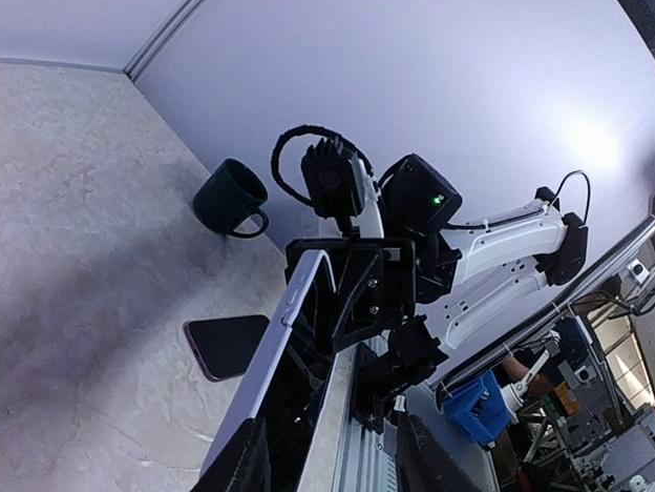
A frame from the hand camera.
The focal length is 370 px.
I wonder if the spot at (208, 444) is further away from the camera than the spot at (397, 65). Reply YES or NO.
NO

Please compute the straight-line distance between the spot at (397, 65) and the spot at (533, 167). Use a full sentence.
The 3D distance between the spot at (397, 65) and the spot at (533, 167) comes to 13.1 inches.

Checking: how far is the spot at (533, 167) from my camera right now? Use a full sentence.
From the look of it, the spot at (533, 167) is 25.6 inches from the camera.

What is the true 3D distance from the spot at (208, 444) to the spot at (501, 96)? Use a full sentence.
The spot at (208, 444) and the spot at (501, 96) sit about 28.2 inches from each other.

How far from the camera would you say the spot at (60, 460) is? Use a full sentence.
From where the picture was taken, the spot at (60, 460) is about 6.9 inches away.

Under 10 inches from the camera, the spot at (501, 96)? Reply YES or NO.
NO

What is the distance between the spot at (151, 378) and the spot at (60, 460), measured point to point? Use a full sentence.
In the real scene, the spot at (151, 378) and the spot at (60, 460) are separated by 4.8 inches, point to point.

